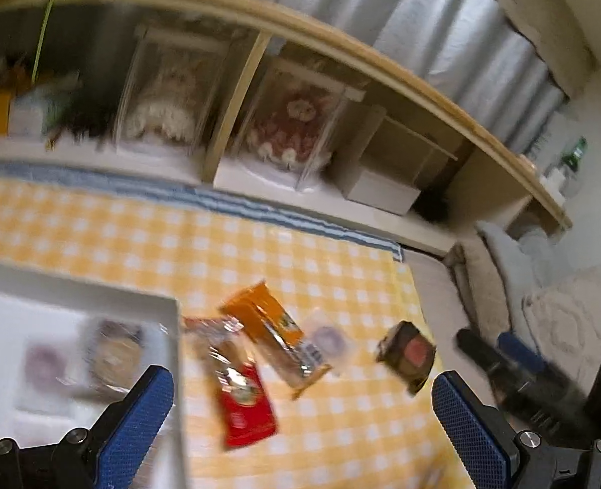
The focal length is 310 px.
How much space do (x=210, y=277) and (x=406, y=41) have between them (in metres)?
0.665

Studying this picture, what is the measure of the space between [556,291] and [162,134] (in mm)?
818

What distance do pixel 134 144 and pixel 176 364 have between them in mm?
349

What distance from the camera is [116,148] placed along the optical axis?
423 millimetres

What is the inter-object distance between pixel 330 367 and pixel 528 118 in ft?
3.329

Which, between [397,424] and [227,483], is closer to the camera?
[227,483]

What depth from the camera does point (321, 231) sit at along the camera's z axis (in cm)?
50.0

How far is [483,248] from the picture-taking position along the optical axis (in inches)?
24.13

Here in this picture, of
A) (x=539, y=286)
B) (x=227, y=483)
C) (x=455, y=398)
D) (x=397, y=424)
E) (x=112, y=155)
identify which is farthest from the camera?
(x=539, y=286)

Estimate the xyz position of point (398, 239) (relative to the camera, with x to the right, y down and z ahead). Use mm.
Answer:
(196, -13, 626)

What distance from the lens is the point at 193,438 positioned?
0.763ft

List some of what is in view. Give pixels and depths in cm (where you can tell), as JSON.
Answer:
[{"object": "orange packet", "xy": [273, 332], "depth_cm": 32.1}, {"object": "dark packet", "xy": [407, 355], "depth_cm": 38.1}, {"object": "yellow checked cloth", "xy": [301, 483], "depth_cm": 24.3}, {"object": "red packet", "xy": [246, 397], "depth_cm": 26.9}, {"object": "white box", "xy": [49, 282], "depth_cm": 21.9}, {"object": "purple ring", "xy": [329, 340]}]

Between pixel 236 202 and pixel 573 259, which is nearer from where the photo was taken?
pixel 236 202

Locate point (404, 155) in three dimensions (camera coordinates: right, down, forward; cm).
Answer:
(21.7, -19.2, 63.7)

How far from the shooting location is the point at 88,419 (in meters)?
0.191

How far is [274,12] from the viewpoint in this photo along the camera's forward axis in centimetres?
30.3

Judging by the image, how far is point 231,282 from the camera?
367 millimetres

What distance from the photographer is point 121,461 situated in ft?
0.205
